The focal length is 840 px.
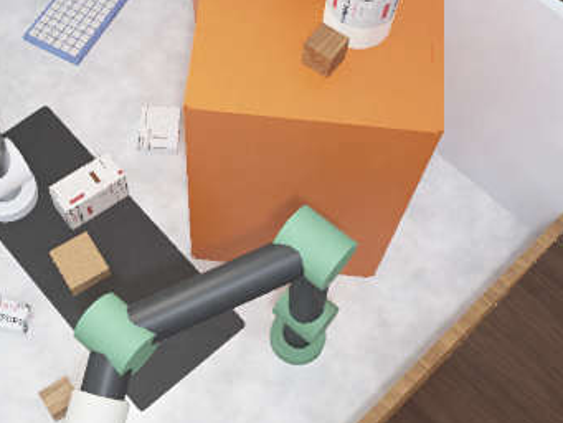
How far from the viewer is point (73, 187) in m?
1.42

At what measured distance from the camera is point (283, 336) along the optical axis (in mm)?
1373

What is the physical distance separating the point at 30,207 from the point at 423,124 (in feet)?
2.48

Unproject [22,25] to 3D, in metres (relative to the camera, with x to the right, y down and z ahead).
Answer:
(-0.522, -0.375, 1.650)

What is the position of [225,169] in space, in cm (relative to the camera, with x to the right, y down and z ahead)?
(-7.8, -5.8, 115.9)

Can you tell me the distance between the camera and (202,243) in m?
1.40

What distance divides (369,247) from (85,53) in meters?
0.69

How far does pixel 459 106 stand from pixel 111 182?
607 mm

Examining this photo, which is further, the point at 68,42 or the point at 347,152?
the point at 68,42

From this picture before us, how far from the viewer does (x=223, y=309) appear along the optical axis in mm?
968

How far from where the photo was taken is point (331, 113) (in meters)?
1.04

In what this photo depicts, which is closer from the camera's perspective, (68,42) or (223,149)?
(223,149)

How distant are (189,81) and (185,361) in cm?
53.0

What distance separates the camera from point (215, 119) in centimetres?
104.6

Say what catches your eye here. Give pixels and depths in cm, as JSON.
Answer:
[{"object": "keyboard", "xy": [89, 0], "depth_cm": 166.7}, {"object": "cube", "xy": [324, 50], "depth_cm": 102.9}]

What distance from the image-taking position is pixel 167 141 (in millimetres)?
1525

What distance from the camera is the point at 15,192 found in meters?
1.43
